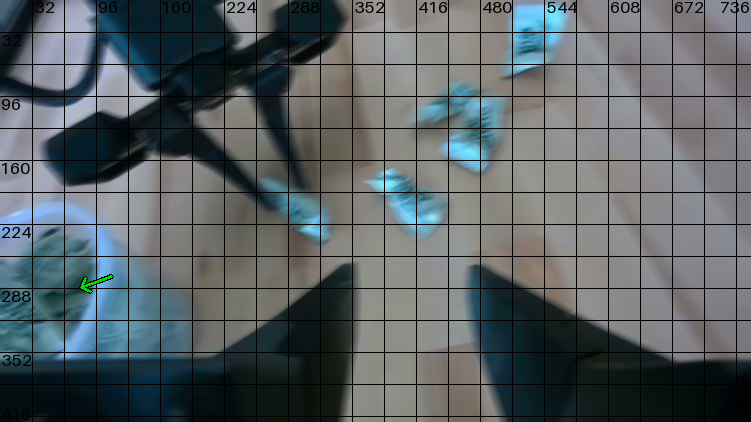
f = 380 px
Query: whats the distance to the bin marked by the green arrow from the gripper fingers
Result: 175 mm
